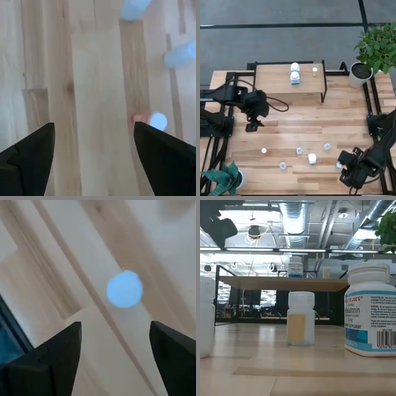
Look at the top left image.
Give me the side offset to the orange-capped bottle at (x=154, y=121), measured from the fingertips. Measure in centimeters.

right 9.6cm

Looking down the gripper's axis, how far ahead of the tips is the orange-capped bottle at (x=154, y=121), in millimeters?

127mm

